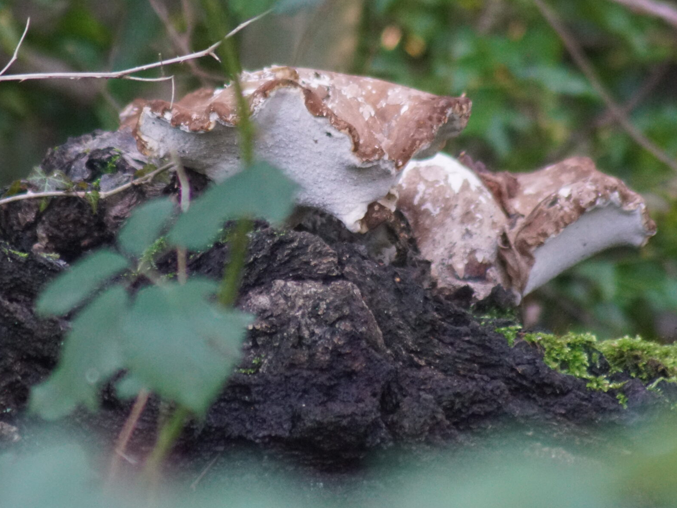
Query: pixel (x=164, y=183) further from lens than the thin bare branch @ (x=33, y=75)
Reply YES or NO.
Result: YES
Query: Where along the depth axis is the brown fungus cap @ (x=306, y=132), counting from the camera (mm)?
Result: 590 mm
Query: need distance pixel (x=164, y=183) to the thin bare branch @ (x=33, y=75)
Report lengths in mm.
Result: 111 mm
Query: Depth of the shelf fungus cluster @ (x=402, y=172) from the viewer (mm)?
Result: 635 mm
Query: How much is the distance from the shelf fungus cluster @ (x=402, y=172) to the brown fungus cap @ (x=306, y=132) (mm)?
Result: 67 mm
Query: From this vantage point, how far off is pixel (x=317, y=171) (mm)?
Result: 601 mm
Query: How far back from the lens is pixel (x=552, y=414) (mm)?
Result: 575 mm
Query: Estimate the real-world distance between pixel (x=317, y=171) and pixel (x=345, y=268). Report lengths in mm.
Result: 53 mm
